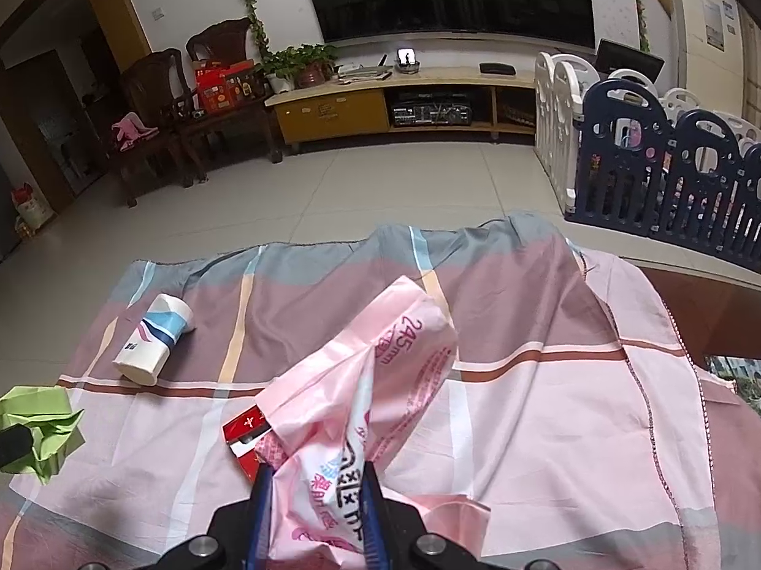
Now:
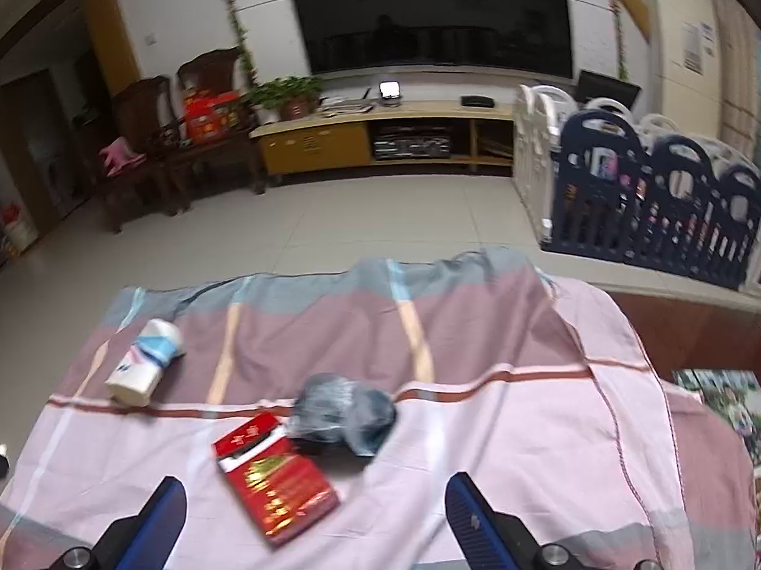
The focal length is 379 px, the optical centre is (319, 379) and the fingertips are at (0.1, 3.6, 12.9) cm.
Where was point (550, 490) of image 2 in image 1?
[580, 482]
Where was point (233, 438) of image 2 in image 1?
[246, 419]
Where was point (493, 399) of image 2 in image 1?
[522, 381]
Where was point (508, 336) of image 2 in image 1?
[538, 311]
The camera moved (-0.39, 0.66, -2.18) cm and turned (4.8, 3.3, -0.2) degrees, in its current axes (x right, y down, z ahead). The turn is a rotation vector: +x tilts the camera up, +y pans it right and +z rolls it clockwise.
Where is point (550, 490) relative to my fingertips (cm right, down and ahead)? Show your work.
Same point in image 1: (580, 482)
Lens distortion: significant, but it mostly cancels in the depth
With the camera's turn undone = (580, 482) rotated by (-4.8, -3.3, 0.2) degrees = (555, 513)
Parallax in y = 513 - 490 = 23 px
Pixels from centre = 513 - 379 = 134 px
Depth = (focal length * move down - pixels from centre * move ahead) / parallax = (379 * 0.66 - 134 * (-2.18)) / 23 = (250.14 - (-292.12)) / 23 = 542.26 / 23 = 23.6 cm
Right of the camera ~ 17.3 cm
Down from the camera ~ 8.3 cm
Offset = (right, down, depth) - fingertips = (17.3, 8.3, 23.6) - (0.1, 3.6, 12.9) = (17.2, 4.7, 10.7) cm
Between the fingers? no
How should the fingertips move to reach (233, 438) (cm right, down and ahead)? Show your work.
Same point in image 1: (246, 419)
Lens distortion: small
With the camera's turn undone = (246, 419) rotated by (-4.8, -3.3, 0.2) degrees = (222, 452)
Parallax in y = 452 - 438 = 14 px
Pixels from centre = 452 - 379 = 73 px
Depth = (focal length * move down - pixels from centre * move ahead) / parallax = (379 * 0.66 - 73 * (-2.18)) / 14 = (250.14 - (-159.14)) / 14 = 409.28 / 14 = 29.2 cm
Right of the camera ~ -6.8 cm
Down from the camera ~ 4.7 cm
Offset = (right, down, depth) - fingertips = (-6.8, 4.7, 29.2) - (0.1, 3.6, 12.9) = (-6.9, 1.1, 16.3) cm
Between the fingers? no
